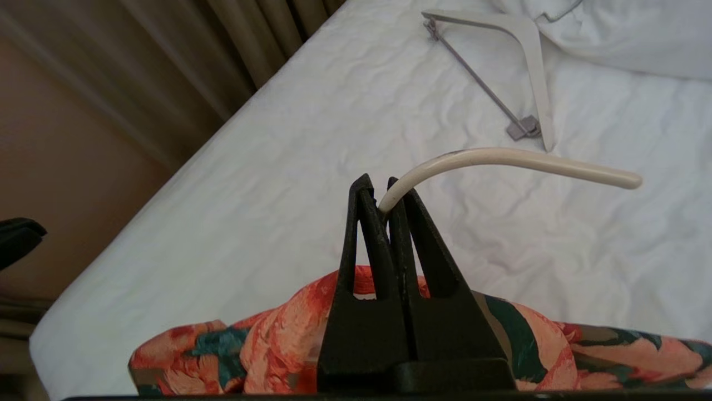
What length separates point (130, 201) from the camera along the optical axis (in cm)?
153.0

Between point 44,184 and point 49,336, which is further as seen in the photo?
point 44,184

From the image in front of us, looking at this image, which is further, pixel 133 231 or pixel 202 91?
pixel 202 91

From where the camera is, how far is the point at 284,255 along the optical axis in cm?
61.2

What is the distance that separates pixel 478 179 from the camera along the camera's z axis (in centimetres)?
61.2

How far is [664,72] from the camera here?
60.5cm

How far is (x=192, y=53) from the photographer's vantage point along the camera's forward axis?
1.399 m

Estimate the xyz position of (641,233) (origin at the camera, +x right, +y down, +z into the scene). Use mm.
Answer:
(392, 43, 487)

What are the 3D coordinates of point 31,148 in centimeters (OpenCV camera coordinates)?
(-109.8, -18.0, 119.9)

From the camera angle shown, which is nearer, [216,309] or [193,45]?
[216,309]

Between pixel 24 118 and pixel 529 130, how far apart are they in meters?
1.488

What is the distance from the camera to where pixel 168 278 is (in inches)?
25.30

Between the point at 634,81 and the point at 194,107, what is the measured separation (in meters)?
1.506

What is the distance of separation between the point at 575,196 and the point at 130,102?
1485mm

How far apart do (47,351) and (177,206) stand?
324 millimetres

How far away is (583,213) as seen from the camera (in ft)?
1.750

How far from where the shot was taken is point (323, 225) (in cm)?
62.7
